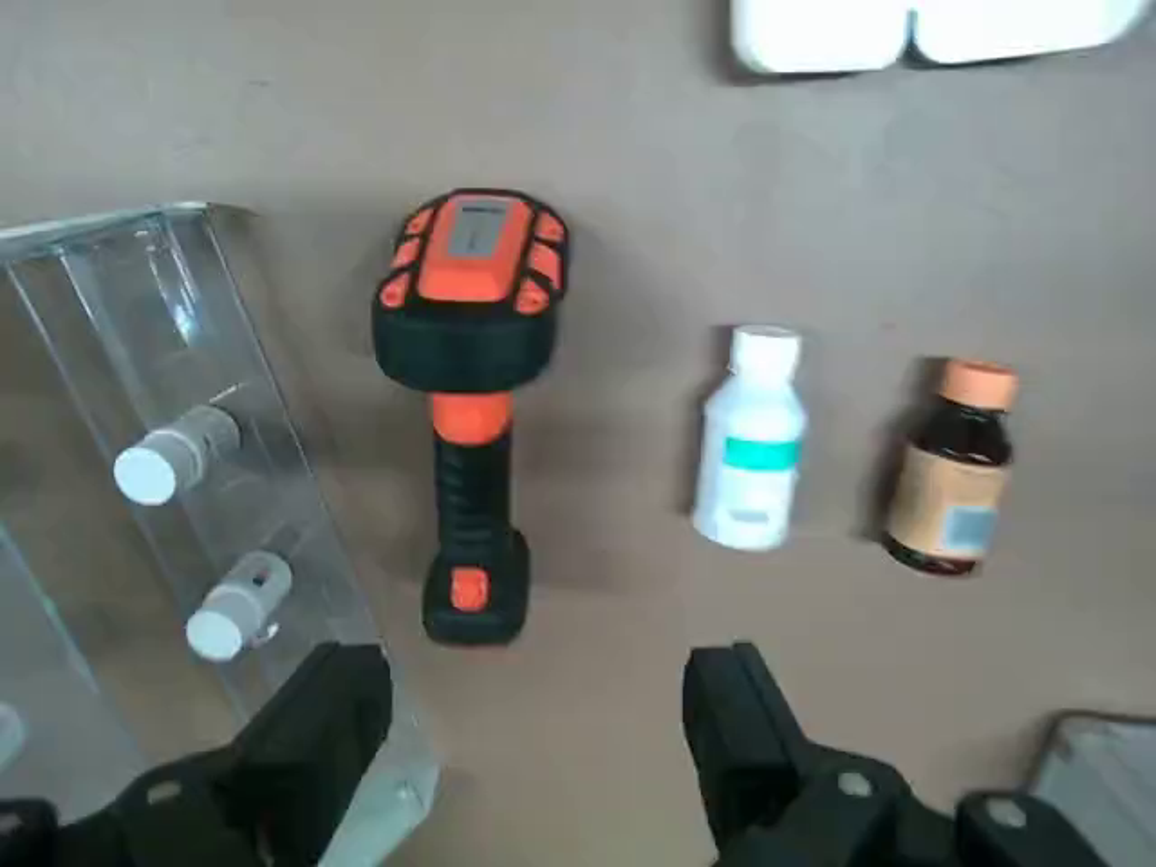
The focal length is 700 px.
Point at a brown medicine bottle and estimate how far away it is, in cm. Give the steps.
Pixel: (941, 522)
Opposite edges: (928, 571), (984, 363)
Size in the image = sqrt((984 - 928)^2 + (571 - 363)^2) = 215 px
Actual size: about 10.1 cm
Distance from the camera = focal length * actual size / size in the image = 700 * 10.1 / 215 = 32.9 cm
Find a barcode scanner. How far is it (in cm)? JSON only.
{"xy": [472, 293], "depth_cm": 25.0}
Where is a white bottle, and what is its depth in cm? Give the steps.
Pixel: (755, 419)
Opposite edges: (741, 547), (765, 328)
Size in the image = sqrt((765 - 741)^2 + (547 - 328)^2) = 220 px
Actual size: about 10.1 cm
Distance from the camera = focal length * actual size / size in the image = 700 * 10.1 / 220 = 32.1 cm
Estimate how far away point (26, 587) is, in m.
0.287
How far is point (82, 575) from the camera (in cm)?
39.1
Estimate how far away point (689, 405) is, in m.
0.349
